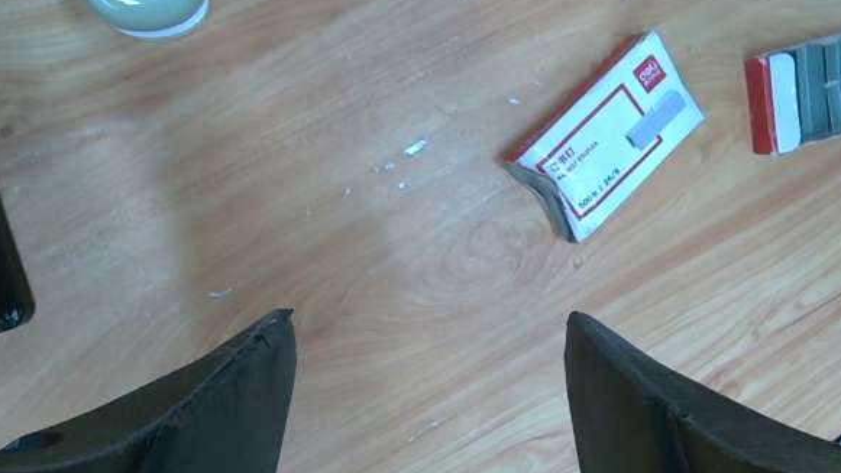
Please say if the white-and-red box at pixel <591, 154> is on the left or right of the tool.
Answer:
Right.
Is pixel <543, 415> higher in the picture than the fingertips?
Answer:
No.
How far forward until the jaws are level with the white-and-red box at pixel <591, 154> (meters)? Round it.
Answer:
0.08 meters or so.
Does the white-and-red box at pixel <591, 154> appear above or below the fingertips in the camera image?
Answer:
The white-and-red box at pixel <591, 154> appears above the fingertips in the camera image.
